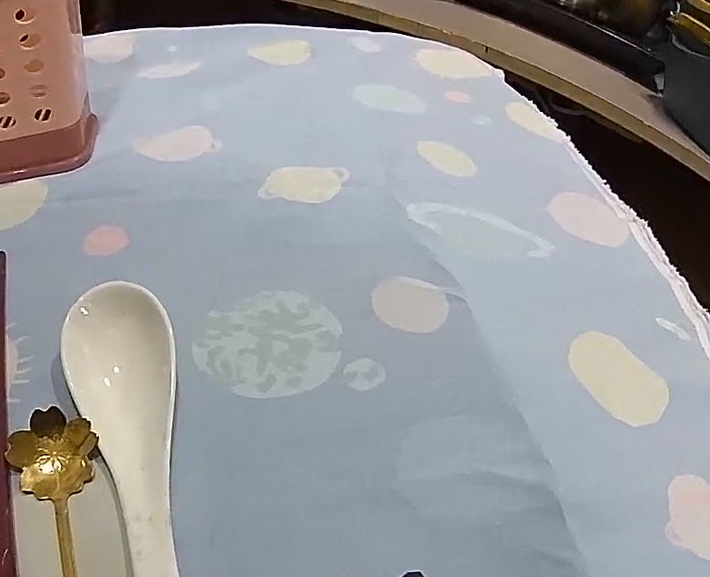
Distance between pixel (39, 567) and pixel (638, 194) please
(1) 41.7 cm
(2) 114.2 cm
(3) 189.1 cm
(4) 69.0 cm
(4)
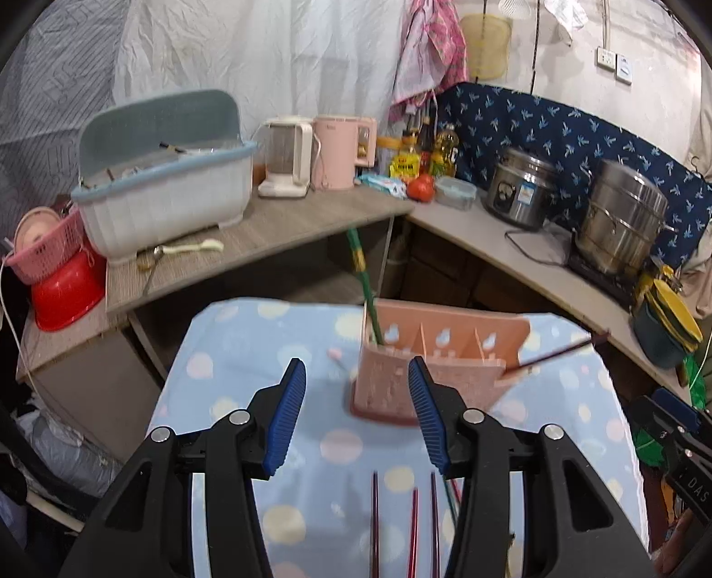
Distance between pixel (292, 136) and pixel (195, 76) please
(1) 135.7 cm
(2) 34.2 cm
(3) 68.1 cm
(2)
